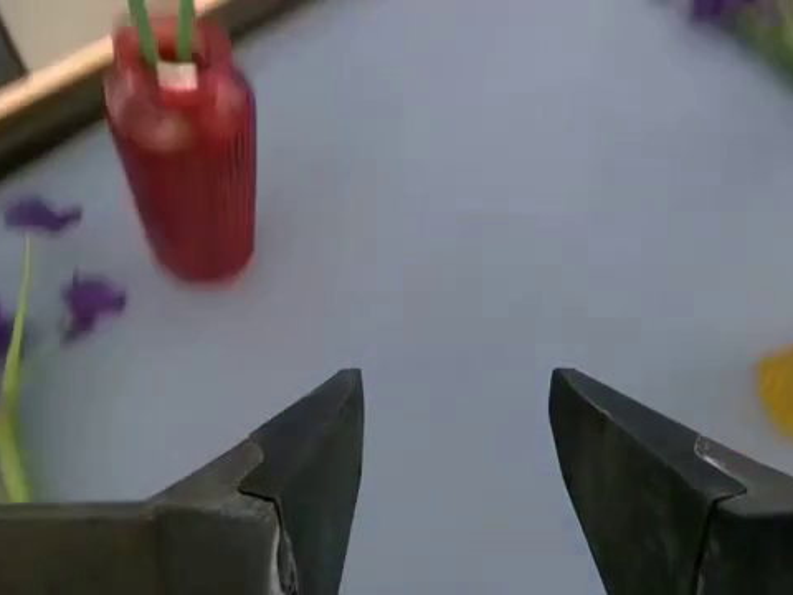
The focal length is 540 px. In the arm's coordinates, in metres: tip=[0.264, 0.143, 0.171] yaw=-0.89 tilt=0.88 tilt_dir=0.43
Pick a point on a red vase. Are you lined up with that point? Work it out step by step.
Red vase: at (184, 159)
Going straight down, the gripper lands at: (330, 507)
Offset right in the picture ~ -0.075 m
Offset up in the picture ~ 0.095 m
Picture right, in the arm's axes = (cos(yaw), sin(yaw)) = (cos(-0.89), sin(-0.89)) = (0.629, -0.777)
Picture up, in the arm's axes = (-sin(yaw), cos(yaw)) = (0.777, 0.629)
Move = offset right * picture right + offset up * picture up = -0.075 * (0.629, -0.777) + 0.095 * (0.777, 0.629) = (0.027, 0.118) m
Goal = tip + move = (0.264, 0.143) + (0.027, 0.118) = (0.291, 0.261) m
Distance to move = sqrt(0.027**2 + 0.118**2) = 0.121 m
Lined up (within 0.02 m)? 0.121 >= 0.02, so no
